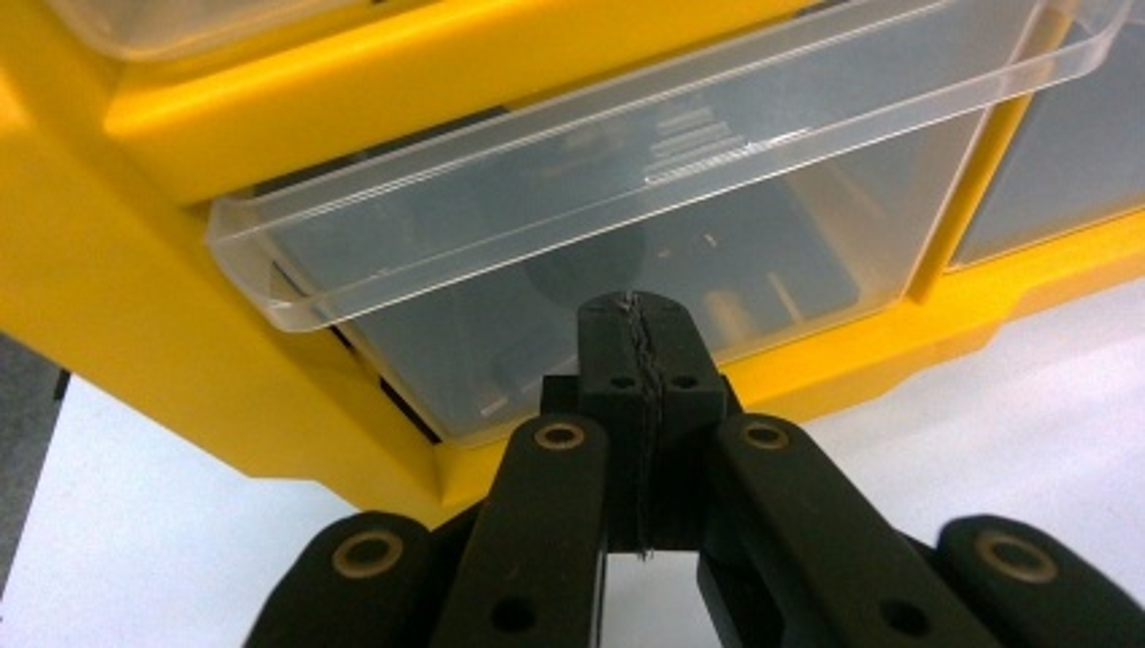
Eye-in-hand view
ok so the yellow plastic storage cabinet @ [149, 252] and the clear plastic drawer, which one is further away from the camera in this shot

The clear plastic drawer

